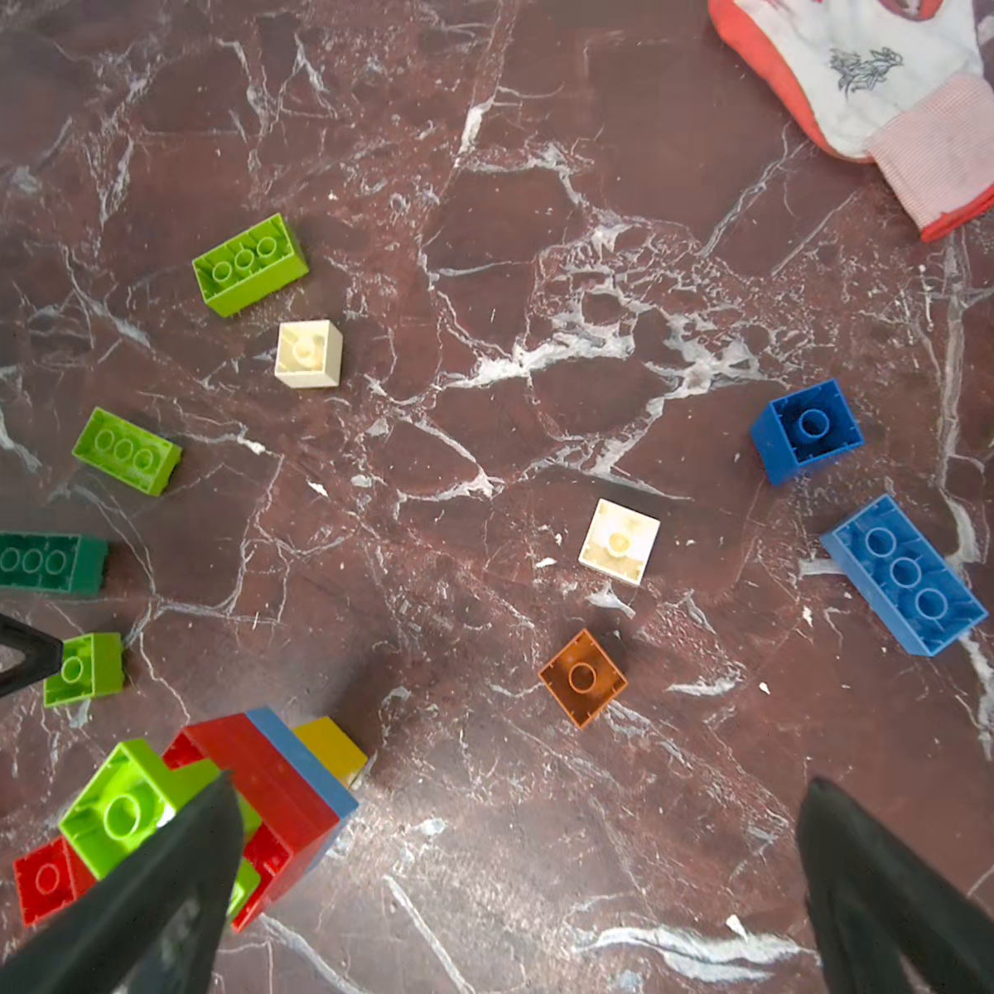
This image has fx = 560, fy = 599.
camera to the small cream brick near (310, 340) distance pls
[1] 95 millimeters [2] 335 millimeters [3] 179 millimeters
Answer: 2
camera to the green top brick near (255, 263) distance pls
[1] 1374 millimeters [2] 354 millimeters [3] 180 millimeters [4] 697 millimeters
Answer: 2
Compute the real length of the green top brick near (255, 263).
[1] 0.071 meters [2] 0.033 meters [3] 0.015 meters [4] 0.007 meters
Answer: 1
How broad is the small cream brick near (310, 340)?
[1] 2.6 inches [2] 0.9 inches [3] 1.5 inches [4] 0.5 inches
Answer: 3
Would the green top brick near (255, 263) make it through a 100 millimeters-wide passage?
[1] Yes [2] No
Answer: 1
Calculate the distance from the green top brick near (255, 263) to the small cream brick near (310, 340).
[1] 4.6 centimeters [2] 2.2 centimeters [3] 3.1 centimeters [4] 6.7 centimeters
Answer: 4
